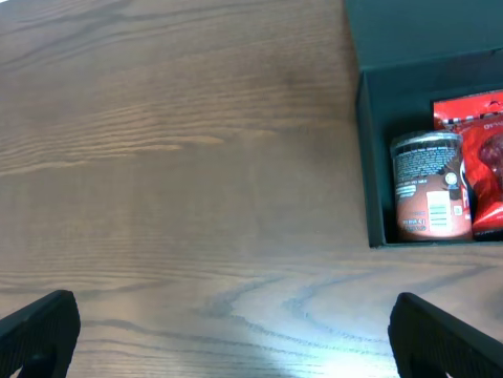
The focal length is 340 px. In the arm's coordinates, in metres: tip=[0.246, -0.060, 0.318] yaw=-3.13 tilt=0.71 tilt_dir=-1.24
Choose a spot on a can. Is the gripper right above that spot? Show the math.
Can: at (430, 187)
Spot straight below the gripper: (301, 272)
Gap right in the image ≈ 0.127 m
Gap up in the image ≈ 0.082 m
Image right, in the arm's axes = (cos(yaw), sin(yaw)) = (cos(-3.13), sin(-3.13)) = (-1.000, -0.012)
Image up, in the arm's axes = (-sin(yaw), cos(yaw)) = (0.012, -1.000)
Move = gap right · image right + gap up · image up = 0.127 · (-1.000, -0.012) + 0.082 · (0.012, -1.000) = (-0.126, -0.084) m
New position = tip + move = (0.246, -0.060) + (-0.126, -0.084) = (0.120, -0.144) m
Length of the move = √((-0.126)² + (-0.084)²) = 0.151 m
Lined up (within 0.02 m)? 0.151 ≥ 0.02, so no
